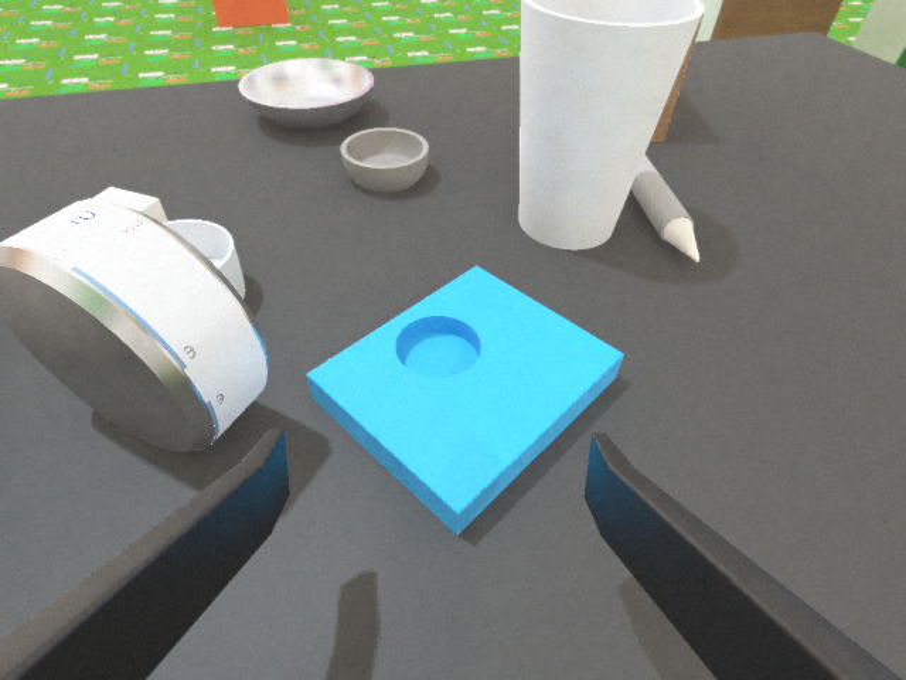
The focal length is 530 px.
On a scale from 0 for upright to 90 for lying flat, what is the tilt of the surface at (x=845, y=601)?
90 degrees

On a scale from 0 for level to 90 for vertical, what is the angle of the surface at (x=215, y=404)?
87 degrees

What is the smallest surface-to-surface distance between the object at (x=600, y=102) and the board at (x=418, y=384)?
2.1 inches

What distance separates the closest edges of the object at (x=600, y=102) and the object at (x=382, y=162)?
2.4 inches

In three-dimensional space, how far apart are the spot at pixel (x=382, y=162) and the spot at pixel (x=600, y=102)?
6.3 inches

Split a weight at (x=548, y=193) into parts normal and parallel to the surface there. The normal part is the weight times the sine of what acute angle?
6 degrees

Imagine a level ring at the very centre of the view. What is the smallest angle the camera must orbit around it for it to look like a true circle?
44 degrees

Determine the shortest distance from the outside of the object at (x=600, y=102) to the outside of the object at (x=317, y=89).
5.5 inches

